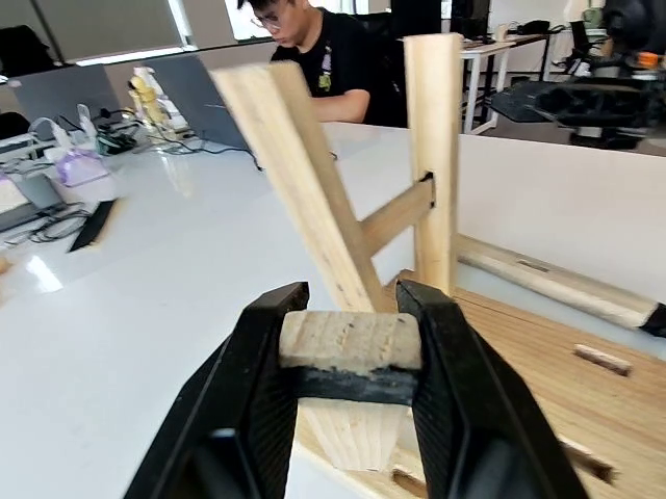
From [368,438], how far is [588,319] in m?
0.281

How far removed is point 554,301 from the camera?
30.9cm

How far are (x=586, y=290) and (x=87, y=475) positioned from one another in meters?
0.434

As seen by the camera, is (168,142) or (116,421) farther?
(168,142)

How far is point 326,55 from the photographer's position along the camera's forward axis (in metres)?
1.067

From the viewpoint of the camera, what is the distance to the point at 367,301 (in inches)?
7.79

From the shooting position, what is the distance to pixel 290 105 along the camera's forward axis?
0.420 ft

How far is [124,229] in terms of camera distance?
0.550 m

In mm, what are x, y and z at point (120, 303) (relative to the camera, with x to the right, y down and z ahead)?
(-271, 40, 384)

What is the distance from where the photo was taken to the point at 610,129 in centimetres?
20.4

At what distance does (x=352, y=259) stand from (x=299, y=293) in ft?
0.289

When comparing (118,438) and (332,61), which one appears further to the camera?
(332,61)

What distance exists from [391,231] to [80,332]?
36.2 centimetres

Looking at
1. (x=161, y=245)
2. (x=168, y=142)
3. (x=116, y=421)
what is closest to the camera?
(x=116, y=421)

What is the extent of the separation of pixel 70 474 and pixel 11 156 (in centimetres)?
130.5

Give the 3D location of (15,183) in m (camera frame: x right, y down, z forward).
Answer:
(-0.653, -0.173, 0.620)

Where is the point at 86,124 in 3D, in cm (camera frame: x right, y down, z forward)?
(-79.6, -45.4, 97.8)

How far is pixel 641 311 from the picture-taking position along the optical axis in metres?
0.266

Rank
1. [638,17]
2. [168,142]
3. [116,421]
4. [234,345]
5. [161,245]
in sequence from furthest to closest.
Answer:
[168,142] > [161,245] > [116,421] > [638,17] > [234,345]

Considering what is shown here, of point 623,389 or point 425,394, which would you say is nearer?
point 425,394

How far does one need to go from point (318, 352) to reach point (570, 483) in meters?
0.046

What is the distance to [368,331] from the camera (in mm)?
71

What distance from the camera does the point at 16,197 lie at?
2.034 ft
